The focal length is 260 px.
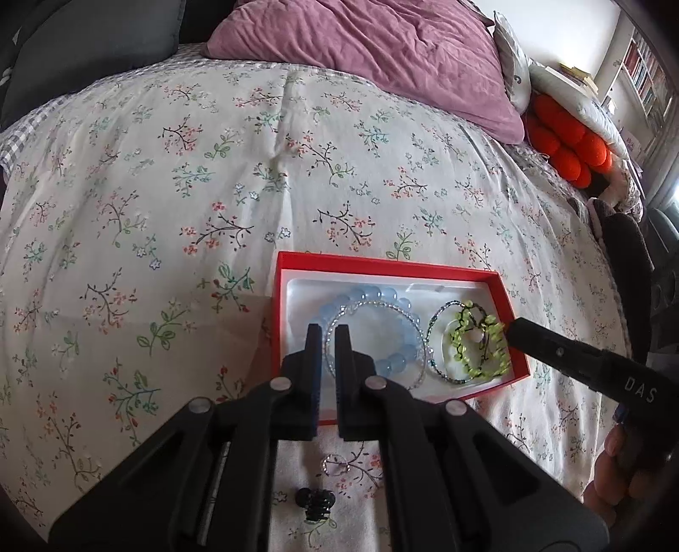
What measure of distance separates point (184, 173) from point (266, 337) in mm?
178

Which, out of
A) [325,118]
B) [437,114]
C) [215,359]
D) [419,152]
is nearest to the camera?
[215,359]

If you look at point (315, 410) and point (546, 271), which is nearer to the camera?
point (315, 410)

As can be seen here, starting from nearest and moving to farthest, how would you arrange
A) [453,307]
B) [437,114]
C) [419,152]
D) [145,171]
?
[453,307] < [145,171] < [419,152] < [437,114]

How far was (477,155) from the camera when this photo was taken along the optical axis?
0.351 m

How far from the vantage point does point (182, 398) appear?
0.127 m

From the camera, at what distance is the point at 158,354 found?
13.6 cm

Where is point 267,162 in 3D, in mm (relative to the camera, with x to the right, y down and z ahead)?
(-63, -109, 251)

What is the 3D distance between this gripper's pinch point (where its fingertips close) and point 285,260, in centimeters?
4.8

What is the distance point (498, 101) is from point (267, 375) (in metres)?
0.762

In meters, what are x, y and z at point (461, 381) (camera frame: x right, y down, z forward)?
(0.086, 0.074, 0.142)

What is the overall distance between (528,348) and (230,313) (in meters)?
0.191

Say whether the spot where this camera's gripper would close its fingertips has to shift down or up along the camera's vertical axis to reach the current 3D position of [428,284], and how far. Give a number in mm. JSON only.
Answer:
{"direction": "up", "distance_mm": 23}

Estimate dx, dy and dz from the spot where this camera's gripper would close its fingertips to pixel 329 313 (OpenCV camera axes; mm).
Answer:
(1, -9, 17)

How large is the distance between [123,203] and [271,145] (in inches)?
6.45

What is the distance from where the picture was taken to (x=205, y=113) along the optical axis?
9.57 inches

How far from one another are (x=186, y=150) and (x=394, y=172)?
9.38 inches

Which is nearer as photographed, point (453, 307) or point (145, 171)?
point (453, 307)

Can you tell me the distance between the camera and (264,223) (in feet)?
0.689

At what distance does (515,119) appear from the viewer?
0.499 meters

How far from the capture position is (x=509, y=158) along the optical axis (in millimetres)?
388

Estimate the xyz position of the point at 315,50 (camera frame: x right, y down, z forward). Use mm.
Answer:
(-24, -416, 373)

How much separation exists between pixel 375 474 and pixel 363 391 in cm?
11.6

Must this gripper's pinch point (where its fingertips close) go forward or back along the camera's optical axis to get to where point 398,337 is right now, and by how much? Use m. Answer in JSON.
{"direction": "forward", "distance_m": 0.021}

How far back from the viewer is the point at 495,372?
0.144 m

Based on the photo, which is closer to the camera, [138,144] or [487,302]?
[487,302]

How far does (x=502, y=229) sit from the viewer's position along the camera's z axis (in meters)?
0.303
